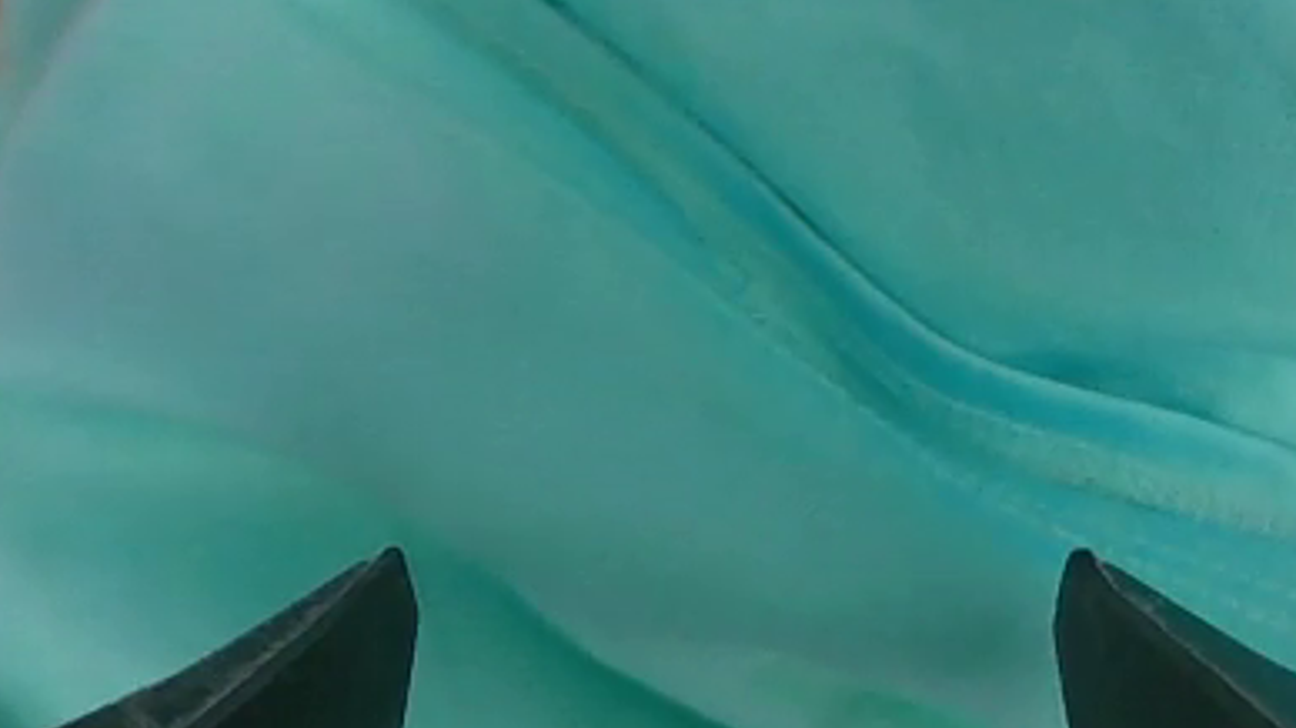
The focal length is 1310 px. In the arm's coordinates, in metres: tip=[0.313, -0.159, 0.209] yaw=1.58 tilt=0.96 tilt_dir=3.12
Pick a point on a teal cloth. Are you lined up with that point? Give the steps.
Teal cloth: at (719, 135)
Spot straight below the gripper: (723, 586)
Error right in the image ≈ 0.001 m
Error up in the image ≈ 0.063 m
Image right, in the arm's axes = (cos(yaw), sin(yaw)) = (cos(1.58), sin(1.58)) = (-0.009, 1.000)
Image up, in the arm's axes = (-sin(yaw), cos(yaw)) = (-1.000, -0.009)
Move = error right · image right + error up · image up = 0.001 · (-0.009, 1.000) + 0.063 · (-1.000, -0.009) = (-0.063, 0.000) m
Target = tip + move = (0.313, -0.159) + (-0.063, 0.000) = (0.250, -0.159) m
Distance to move = √((-0.063)² + 0.000²) = 0.063 m
Lined up (within 0.02 m)? 0.063 ≥ 0.02, so no
